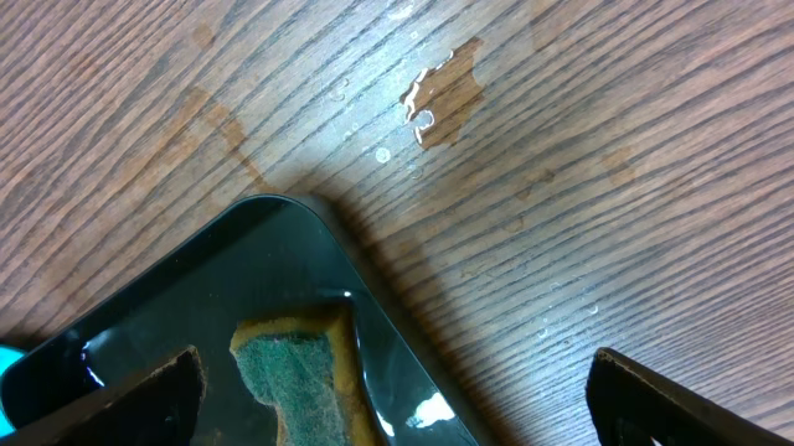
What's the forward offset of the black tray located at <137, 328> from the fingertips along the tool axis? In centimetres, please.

9.6

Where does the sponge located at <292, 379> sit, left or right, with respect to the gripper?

left

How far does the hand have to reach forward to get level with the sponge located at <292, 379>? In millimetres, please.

61

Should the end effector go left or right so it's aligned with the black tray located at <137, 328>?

left

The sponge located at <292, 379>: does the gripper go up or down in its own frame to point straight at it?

down

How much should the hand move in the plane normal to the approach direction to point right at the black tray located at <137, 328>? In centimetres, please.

13.7 left / 6.9 down

